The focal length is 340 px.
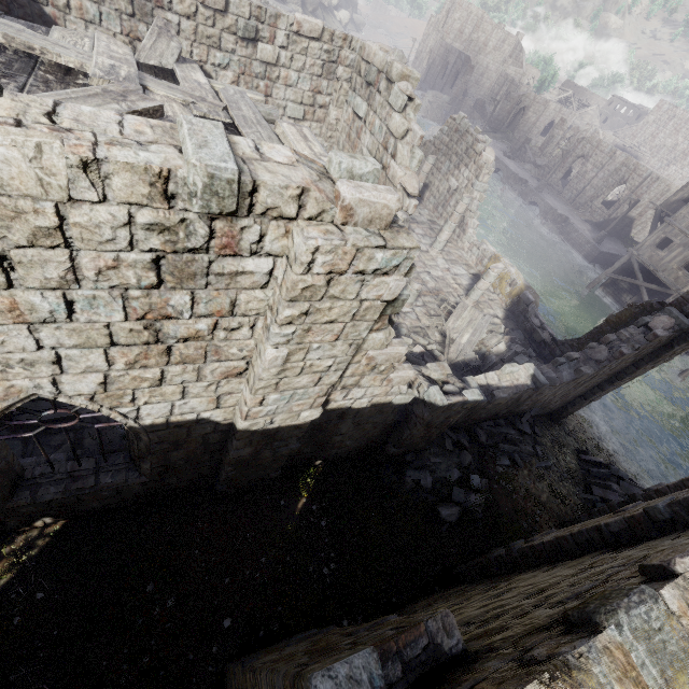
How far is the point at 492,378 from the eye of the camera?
1011 cm

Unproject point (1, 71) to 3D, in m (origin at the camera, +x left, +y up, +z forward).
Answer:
(4.59, 3.65, 4.61)

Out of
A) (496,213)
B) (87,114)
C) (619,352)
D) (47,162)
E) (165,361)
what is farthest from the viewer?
(496,213)

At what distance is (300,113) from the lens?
11.3m

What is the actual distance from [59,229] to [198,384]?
8.23ft

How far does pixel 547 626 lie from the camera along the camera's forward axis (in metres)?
2.76

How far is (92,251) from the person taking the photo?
269 centimetres

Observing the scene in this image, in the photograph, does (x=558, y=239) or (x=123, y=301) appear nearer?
(x=123, y=301)

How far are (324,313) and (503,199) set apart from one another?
4459 cm

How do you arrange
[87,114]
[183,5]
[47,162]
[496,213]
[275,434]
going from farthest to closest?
[496,213], [183,5], [275,434], [87,114], [47,162]

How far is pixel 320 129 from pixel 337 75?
166 centimetres

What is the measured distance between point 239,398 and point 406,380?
10.5 ft

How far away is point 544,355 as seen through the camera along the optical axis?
51.7 feet

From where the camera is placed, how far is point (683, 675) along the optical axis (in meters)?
2.11

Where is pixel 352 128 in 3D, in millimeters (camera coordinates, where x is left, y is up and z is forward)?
(-257, 6858, 10945)

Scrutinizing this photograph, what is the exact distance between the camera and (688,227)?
24594 mm

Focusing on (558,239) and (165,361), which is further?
(558,239)

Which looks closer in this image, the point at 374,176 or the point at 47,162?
the point at 47,162

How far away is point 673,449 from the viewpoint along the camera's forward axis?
19.7 meters

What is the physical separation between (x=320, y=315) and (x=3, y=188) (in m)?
2.58

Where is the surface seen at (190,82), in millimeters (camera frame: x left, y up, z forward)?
(3127, 5306, 6973)

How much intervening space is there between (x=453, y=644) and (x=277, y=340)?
313 centimetres

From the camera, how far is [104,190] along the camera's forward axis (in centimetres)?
238
